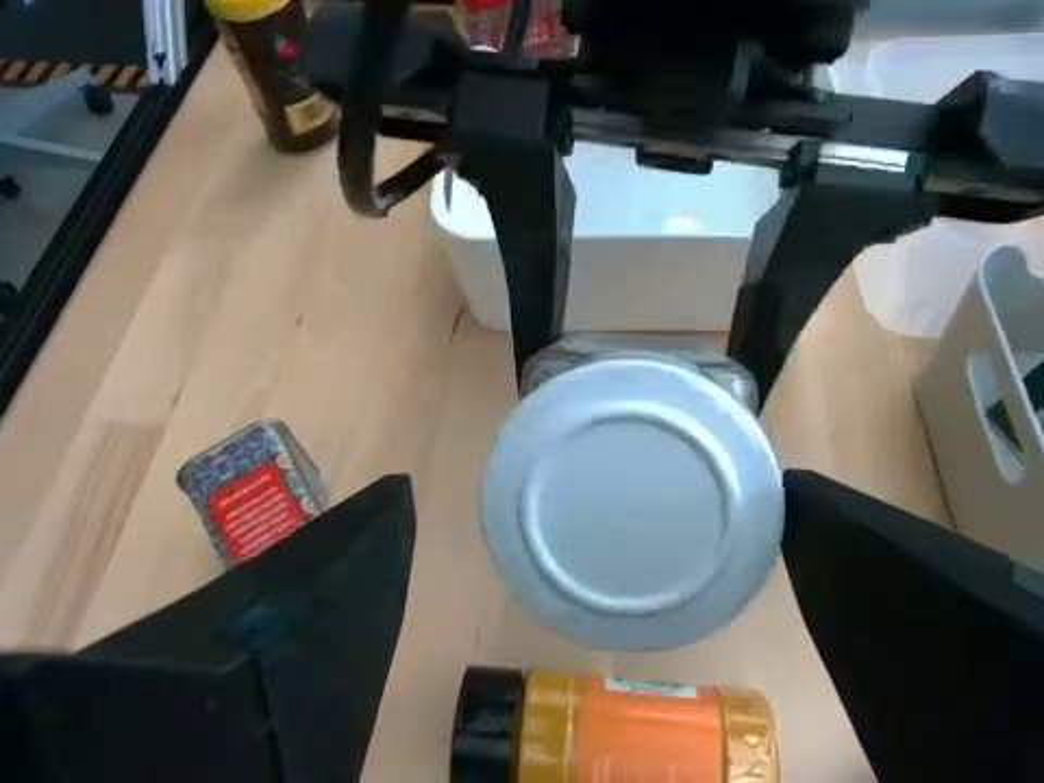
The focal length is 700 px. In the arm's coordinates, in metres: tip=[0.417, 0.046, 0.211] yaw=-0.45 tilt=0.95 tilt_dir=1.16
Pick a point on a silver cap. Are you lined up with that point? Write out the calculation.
Silver cap: at (631, 505)
Where the gripper would land if lowered straight down: (589, 509)
Error right in the image ≈ 0.006 m
Error up in the image ≈ -0.004 m
Image right, in the arm's axes = (cos(yaw), sin(yaw)) = (cos(-0.45), sin(-0.45)) = (0.900, -0.435)
Image up, in the arm's axes = (-sin(yaw), cos(yaw)) = (0.435, 0.900)
Move = error right * image right + error up * image up = 0.006 * (0.900, -0.435) + (-0.004) * (0.435, 0.900) = (0.004, -0.006) m
Goal = tip + move = (0.417, 0.046) + (0.004, -0.006) = (0.421, 0.040) m
Length of the move = sqrt(0.004^2 + (-0.006)^2) = 0.007 m
Lined up (within 0.02 m)? 0.007 < 0.02, so yes
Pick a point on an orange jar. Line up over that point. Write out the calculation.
Orange jar: at (620, 729)
Where the gripper would land if lowered straight down: (589, 509)
Error right in the image ≈ 0.015 m
Error up in the image ≈ -0.008 m
Image right, in the arm's axes = (cos(yaw), sin(yaw)) = (cos(-0.45), sin(-0.45)) = (0.900, -0.435)
Image up, in the arm's axes = (-sin(yaw), cos(yaw)) = (0.435, 0.900)
Move = error right * image right + error up * image up = 0.015 * (0.900, -0.435) + (-0.008) * (0.435, 0.900) = (0.010, -0.014) m
Goal = tip + move = (0.417, 0.046) + (0.010, -0.014) = (0.427, 0.032) m
Length of the move = sqrt(0.010^2 + (-0.014)^2) = 0.017 m
Already lined up (within 0.02 m)? 0.017 < 0.02, so yes
